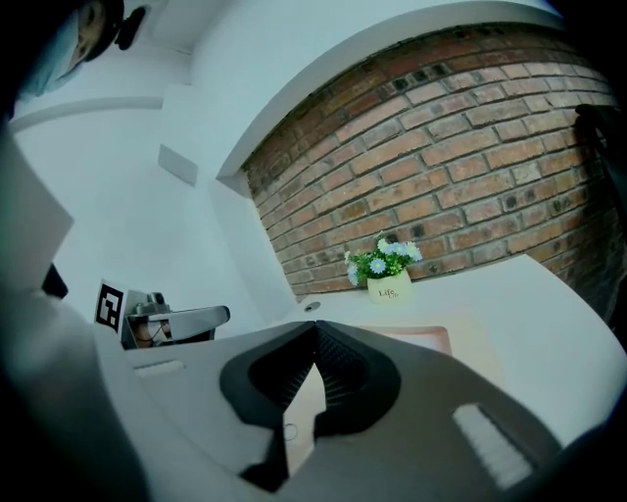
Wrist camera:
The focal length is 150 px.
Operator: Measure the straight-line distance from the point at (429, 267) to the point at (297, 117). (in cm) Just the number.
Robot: 66.2
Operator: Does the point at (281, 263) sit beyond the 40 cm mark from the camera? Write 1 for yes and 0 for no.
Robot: 1
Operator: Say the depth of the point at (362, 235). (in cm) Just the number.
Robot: 45.4
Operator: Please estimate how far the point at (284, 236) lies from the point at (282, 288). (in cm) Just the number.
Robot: 25.0
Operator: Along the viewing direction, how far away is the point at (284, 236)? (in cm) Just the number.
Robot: 63.0
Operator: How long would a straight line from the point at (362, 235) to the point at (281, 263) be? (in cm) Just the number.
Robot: 40.8
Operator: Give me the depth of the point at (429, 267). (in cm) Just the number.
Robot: 37.0
